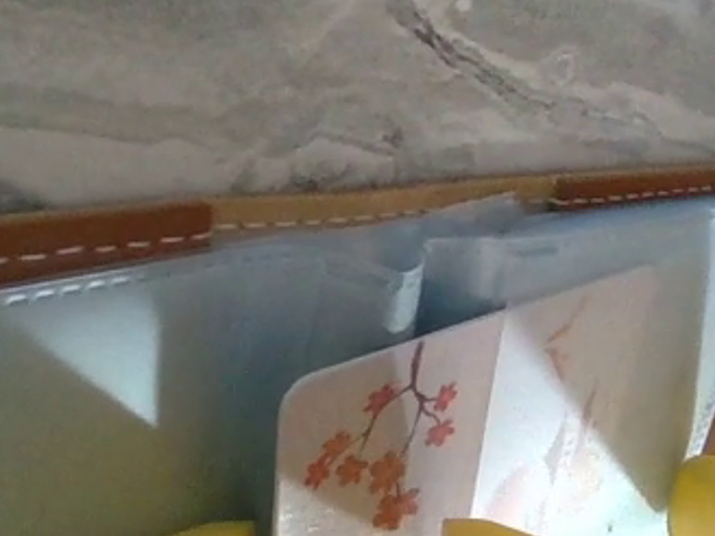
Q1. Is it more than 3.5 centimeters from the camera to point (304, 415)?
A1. Yes

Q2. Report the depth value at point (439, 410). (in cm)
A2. 9.0 centimeters

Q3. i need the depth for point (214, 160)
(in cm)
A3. 7.7 centimeters

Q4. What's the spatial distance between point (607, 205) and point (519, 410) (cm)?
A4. 2.8 centimeters

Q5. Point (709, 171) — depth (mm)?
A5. 115 millimeters

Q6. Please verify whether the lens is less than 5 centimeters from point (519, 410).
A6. No

